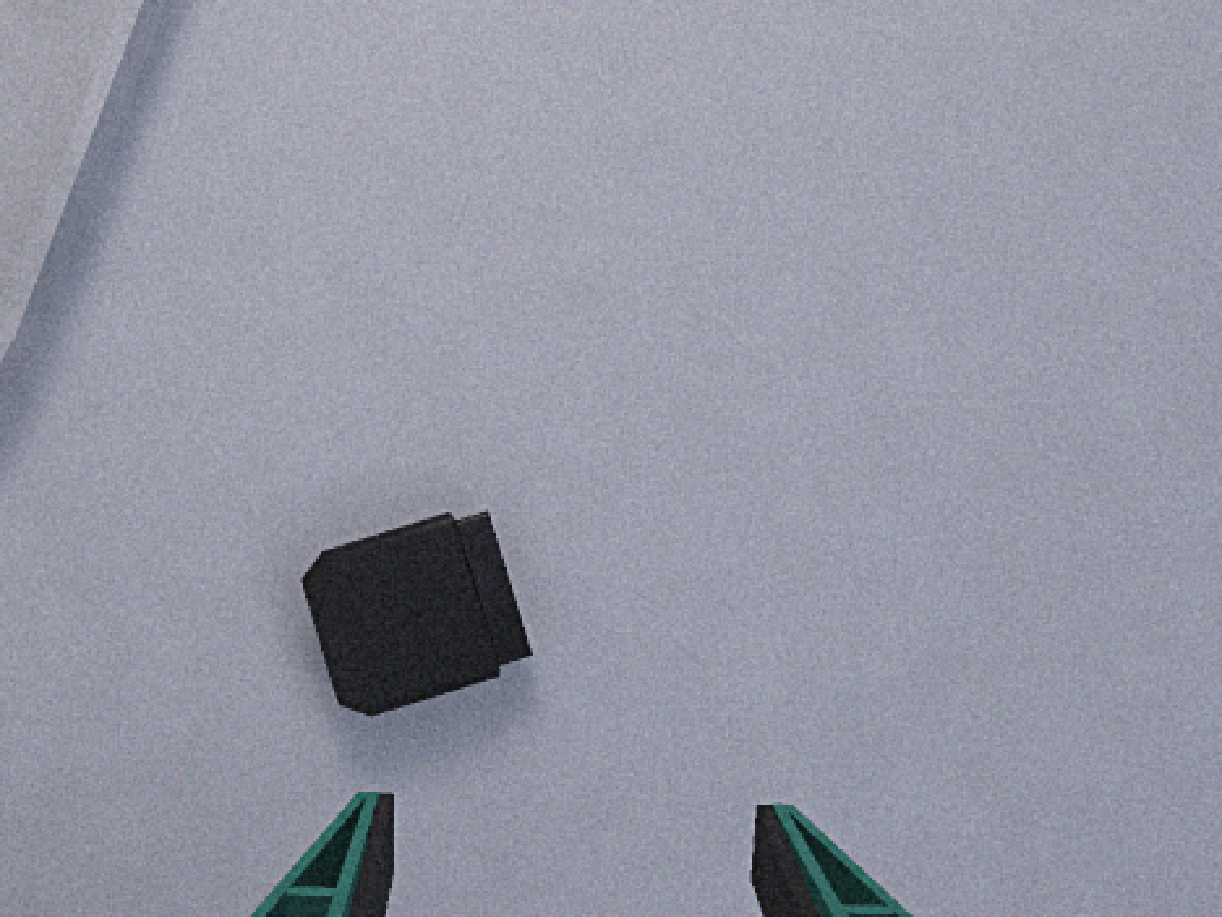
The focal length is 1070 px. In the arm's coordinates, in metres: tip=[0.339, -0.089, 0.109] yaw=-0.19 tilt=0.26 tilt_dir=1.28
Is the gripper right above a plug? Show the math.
Plug: at (413, 612)
Going straight down, the gripper lands at: (541, 715)
Gap right in the picture: about -0.029 m
Gap up in the picture: about 0.024 m
Picture right, in the arm's axes = (cos(yaw), sin(yaw)) = (cos(-0.19), sin(-0.19)) = (0.982, -0.189)
Picture up, in the arm's axes = (-sin(yaw), cos(yaw)) = (0.189, 0.982)
Move = gap right * picture right + gap up * picture up = -0.029 * (0.982, -0.189) + 0.024 * (0.189, 0.982) = (-0.024, 0.029) m
New position = tip + move = (0.339, -0.089) + (-0.024, 0.029) = (0.315, -0.060) m
Distance to move = sqrt((-0.024)^2 + 0.029^2) = 0.038 m
Lined up (within 0.02 m)? 0.038 >= 0.02, so no
